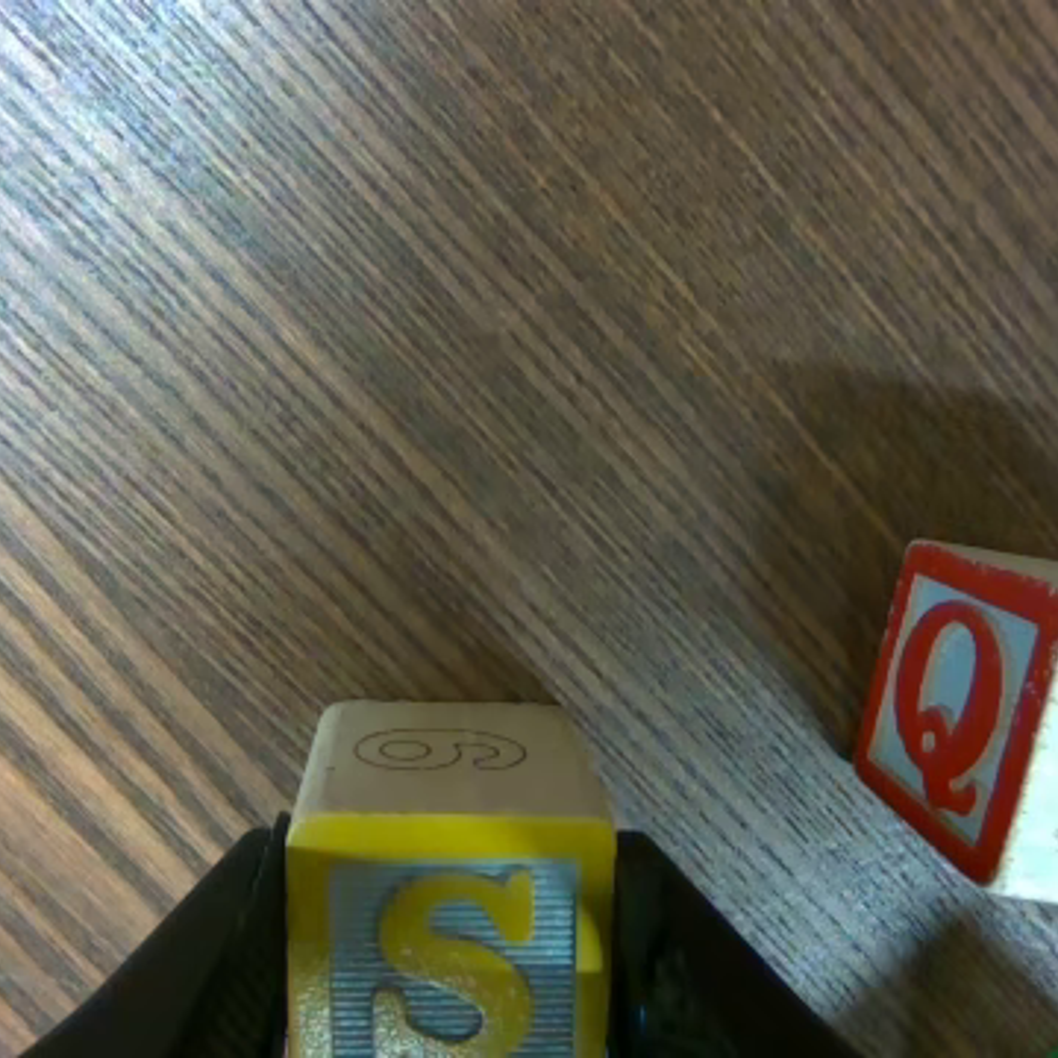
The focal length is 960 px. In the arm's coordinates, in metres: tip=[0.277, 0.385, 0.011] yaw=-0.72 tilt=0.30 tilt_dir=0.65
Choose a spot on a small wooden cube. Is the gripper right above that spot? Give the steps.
Small wooden cube: at (448, 856)
Where the gripper would land: (447, 876)
Offset right in the image: about -0.001 m
Offset up in the image: about 0.007 m
Image right, in the arm's axes = (cos(yaw), sin(yaw)) = (cos(-0.72), sin(-0.72)) = (0.752, -0.659)
Image up, in the arm's axes = (-sin(yaw), cos(yaw)) = (0.659, 0.752)
Move = offset right * image right + offset up * image up = -0.001 * (0.752, -0.659) + 0.007 * (0.659, 0.752) = (0.004, 0.006) m
Goal = tip + move = (0.277, 0.385) + (0.004, 0.006) = (0.281, 0.391) m
Length of the move = sqrt(0.004^2 + 0.006^2) = 0.007 m
Lined up (within 0.02 m)? 0.007 < 0.02, so yes
